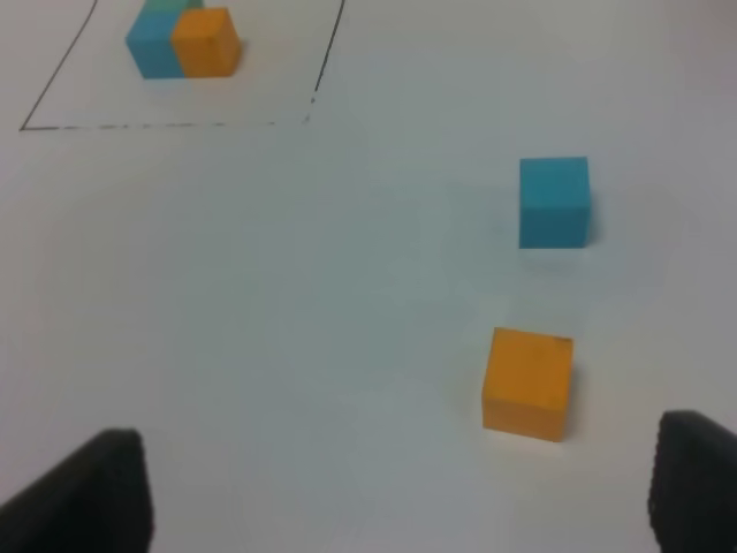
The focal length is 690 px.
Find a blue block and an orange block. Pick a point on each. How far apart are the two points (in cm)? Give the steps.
Blue block: at (553, 202), depth ≈ 40.9 cm
Orange block: at (529, 384), depth ≈ 34.5 cm
Difference across the image ≈ 10.2 cm
Depth difference = 40.9 - 34.5 = 6.4 cm
Distance = √(difference across the image² + depth difference²) = √(10.2² + 6.4²) = 12.0 cm
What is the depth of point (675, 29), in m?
0.555
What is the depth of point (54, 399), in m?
0.429
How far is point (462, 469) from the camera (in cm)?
36.1
